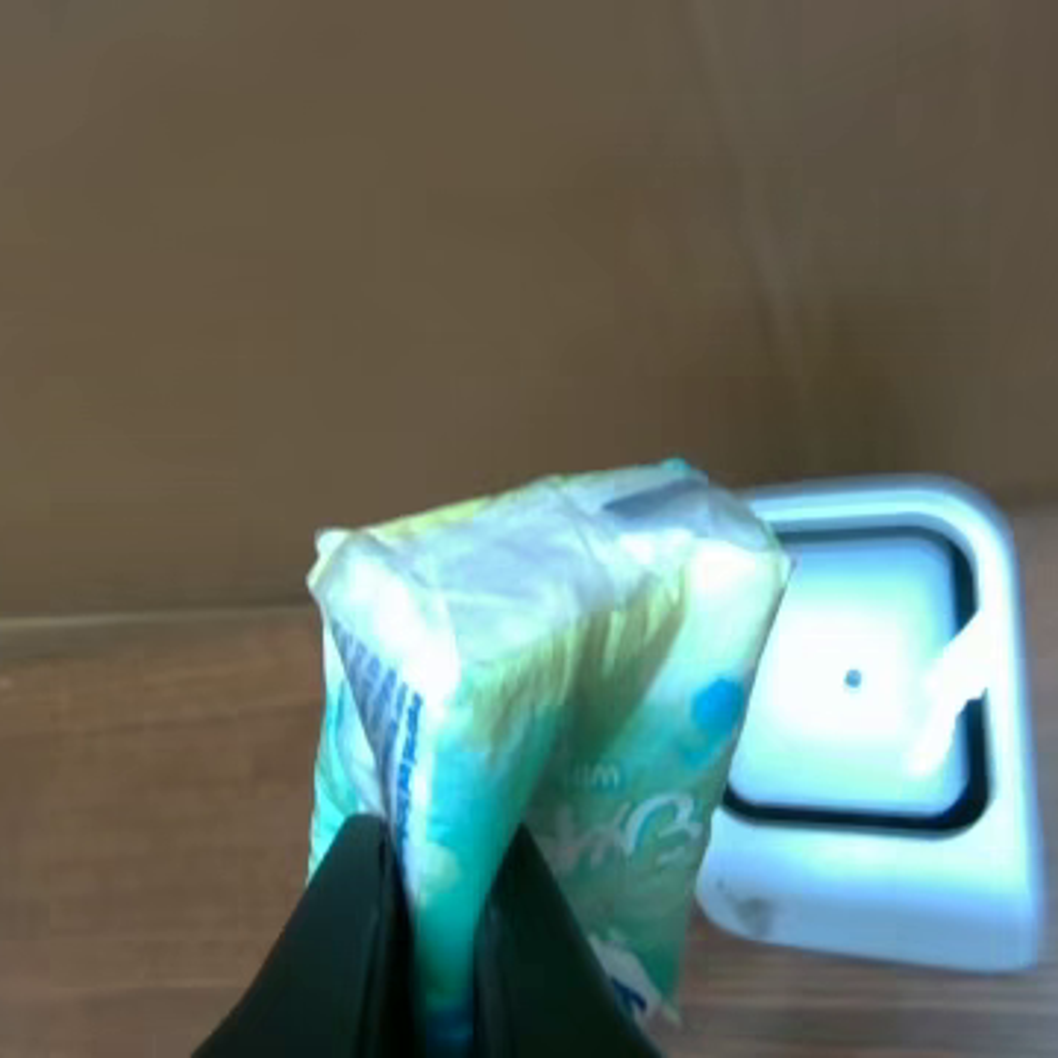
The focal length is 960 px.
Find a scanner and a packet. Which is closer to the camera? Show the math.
Scanner: at (868, 733), depth ≈ 25.7 cm
Packet: at (548, 706), depth ≈ 8.3 cm
Comparison: 8.3 < 25.7
Closer: packet
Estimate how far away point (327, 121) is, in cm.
23.6
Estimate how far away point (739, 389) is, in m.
0.307
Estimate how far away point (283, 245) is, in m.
0.277
